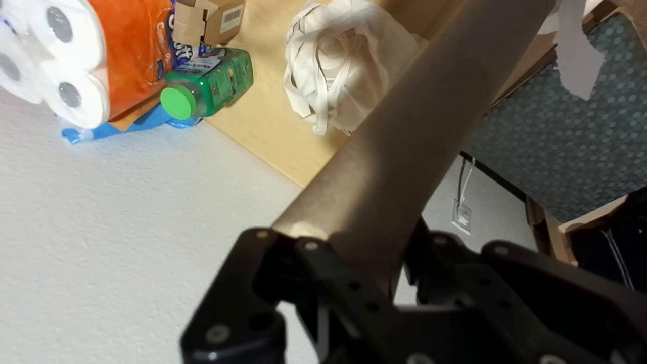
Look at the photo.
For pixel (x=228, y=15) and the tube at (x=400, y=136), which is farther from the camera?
pixel (x=228, y=15)

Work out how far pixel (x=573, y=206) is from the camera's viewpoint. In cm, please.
around 105.9 cm

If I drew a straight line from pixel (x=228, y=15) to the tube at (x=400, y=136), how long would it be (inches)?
around 24.0 in

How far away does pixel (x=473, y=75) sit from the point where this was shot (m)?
around 0.165 m

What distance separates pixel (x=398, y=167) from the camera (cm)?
around 14.2 cm

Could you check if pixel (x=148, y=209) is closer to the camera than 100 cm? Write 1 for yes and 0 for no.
1

